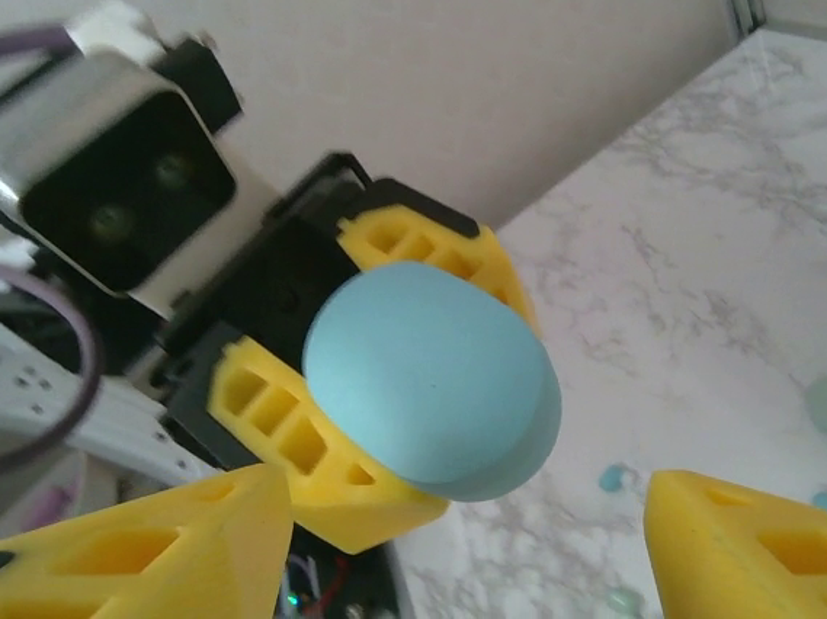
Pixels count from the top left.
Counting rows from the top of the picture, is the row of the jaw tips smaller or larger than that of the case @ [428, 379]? The row number is larger for the jaw tips.
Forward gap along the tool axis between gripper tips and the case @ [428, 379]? Around 0.023m forward.
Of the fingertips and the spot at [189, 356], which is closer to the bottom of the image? The fingertips are nearer the bottom of the image than the spot at [189, 356].
